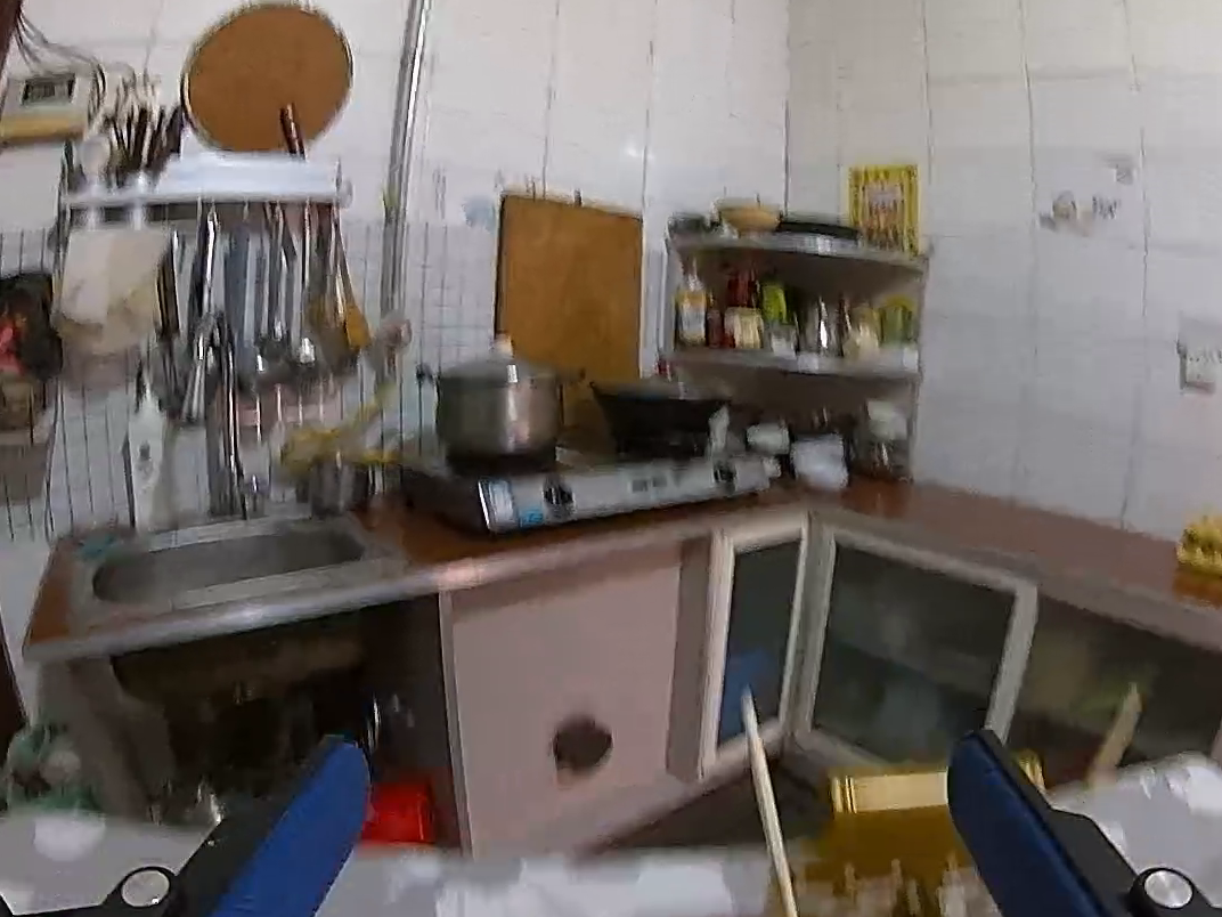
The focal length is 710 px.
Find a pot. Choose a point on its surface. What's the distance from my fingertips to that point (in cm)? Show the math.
Where the fingertips would meet: at (652, 729), depth: about 13.1 cm
Pot: at (498, 402), depth: about 120.3 cm
Ahead = object depth - fingertip depth = 120.3 - 13.1 = 107.2 cm
Right of the fingertips: about -27.3 cm
Down from the fingertips: about -28.6 cm
Straight-line distance = sqrt(ahead^2 + right^2 + down^2) = sqrt(107.2^2 + (-27.3)^2 + (-28.6)^2) = 114.3 cm
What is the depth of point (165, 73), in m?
0.89
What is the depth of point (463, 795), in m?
1.12
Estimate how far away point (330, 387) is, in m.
1.31
